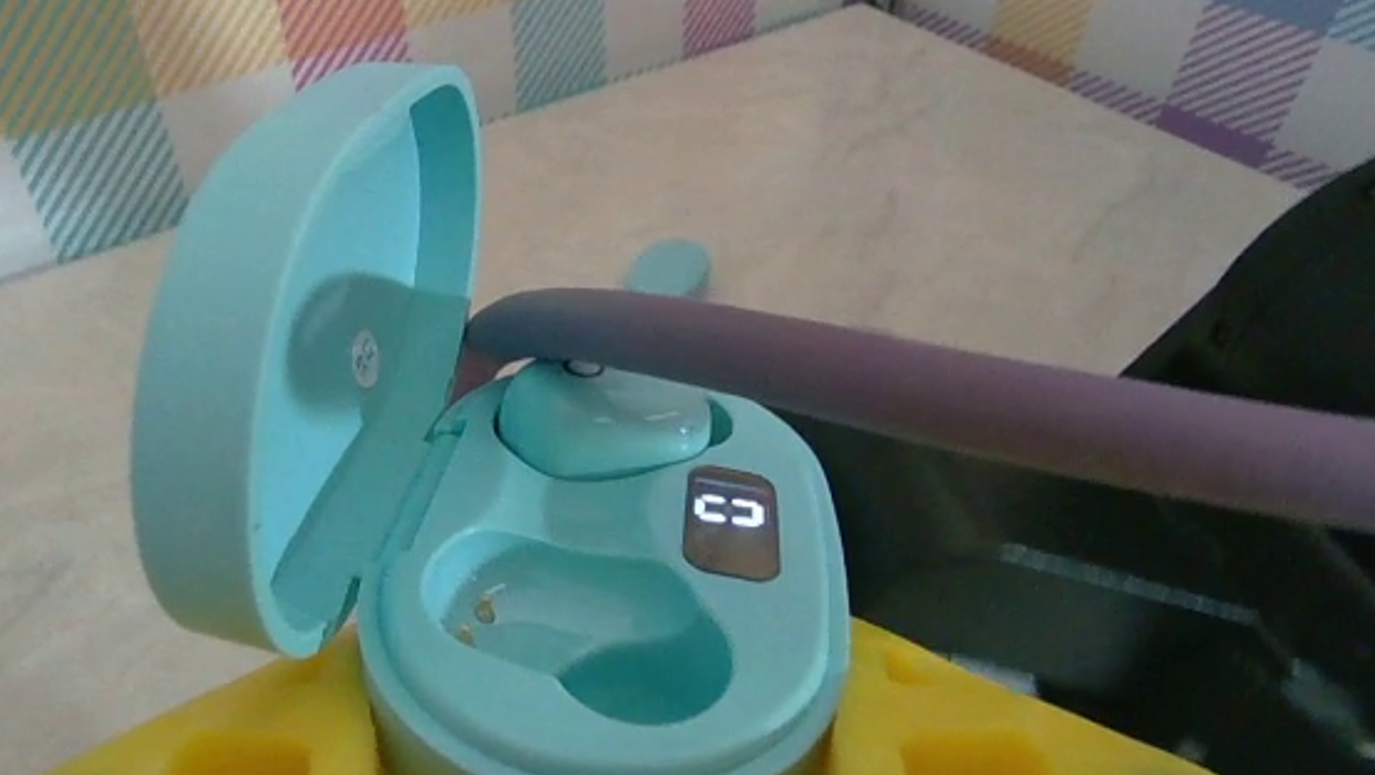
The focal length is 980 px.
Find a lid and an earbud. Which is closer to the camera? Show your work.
Lid: pixel (251, 388), depth ≈ 6.1 cm
Earbud: pixel (577, 421), depth ≈ 9.5 cm
Comparison: 6.1 < 9.5
Closer to the camera: lid
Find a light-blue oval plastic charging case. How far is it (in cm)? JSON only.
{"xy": [604, 664], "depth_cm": 7.7}
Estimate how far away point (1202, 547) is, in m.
0.121
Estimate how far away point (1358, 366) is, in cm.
13.0
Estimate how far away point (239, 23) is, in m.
0.616
